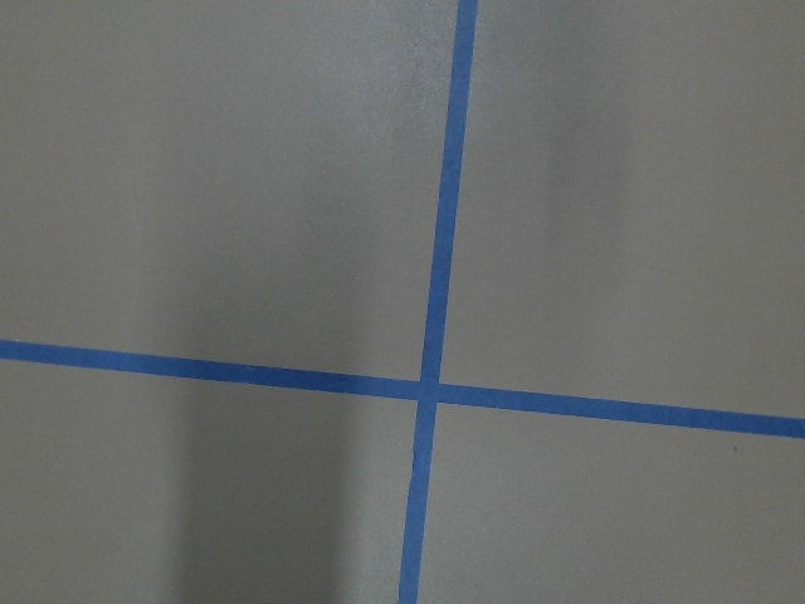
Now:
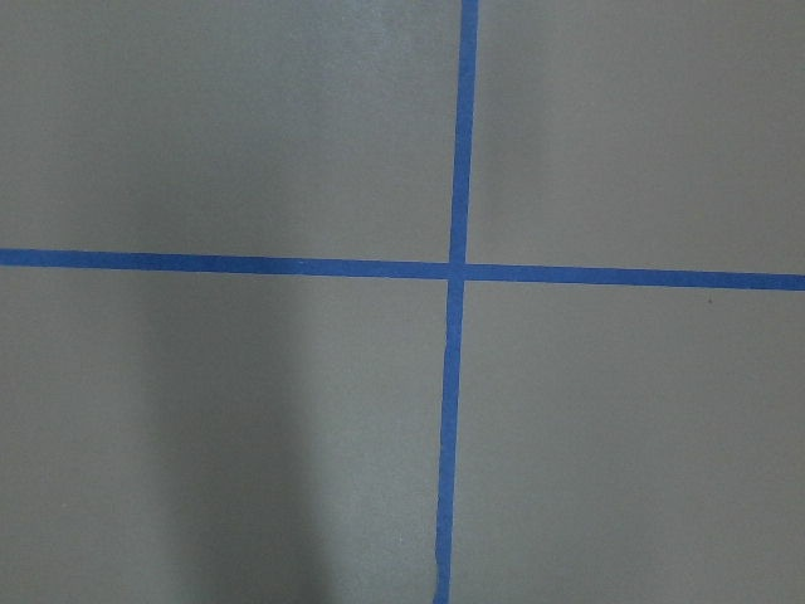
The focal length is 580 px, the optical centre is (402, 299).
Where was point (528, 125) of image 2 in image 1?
[521, 230]
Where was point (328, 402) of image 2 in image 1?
[272, 531]
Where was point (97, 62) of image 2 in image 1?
[52, 140]
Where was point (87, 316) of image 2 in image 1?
[16, 412]
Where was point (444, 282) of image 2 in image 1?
[413, 403]
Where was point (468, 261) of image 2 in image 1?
[442, 380]
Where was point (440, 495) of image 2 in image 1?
out of view
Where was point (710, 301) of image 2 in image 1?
[732, 448]
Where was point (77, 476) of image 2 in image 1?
out of view
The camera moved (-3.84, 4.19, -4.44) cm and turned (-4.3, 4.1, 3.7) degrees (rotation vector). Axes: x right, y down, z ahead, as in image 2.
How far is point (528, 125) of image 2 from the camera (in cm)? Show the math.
Same point in image 1: (521, 230)
Lens distortion: small
Corrected for the turn = (521, 230) rotated by (4.3, -4.1, -3.7) degrees = (473, 180)
Shift in x = 473 - 528 = -55 px
Pixels from centre = 473 - 402 = 71 px
Depth = (focal length * move right - pixels from centre * move ahead) / shift = (580 * (-3.84) - 71 * (-4.44)) / (-55) = (-2227.2 - (-315.24)) / (-55) = -1911.96 / (-55) = 34.8 cm
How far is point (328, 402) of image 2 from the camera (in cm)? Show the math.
Same point in image 1: (272, 531)
Lens distortion: small
Corrected for the turn = (272, 531) rotated by (4.3, -4.1, -3.7) degrees = (246, 495)
Shift in y = 495 - 402 = 93 px
Pixels from centre = 495 - 299 = 196 px
Depth = (focal length * move down - pixels from centre * move ahead) / shift = (580 * 4.19 - 196 * (-4.44)) / 93 = (2430.2 - (-870.24)) / 93 = 3300.44 / 93 = 35.5 cm
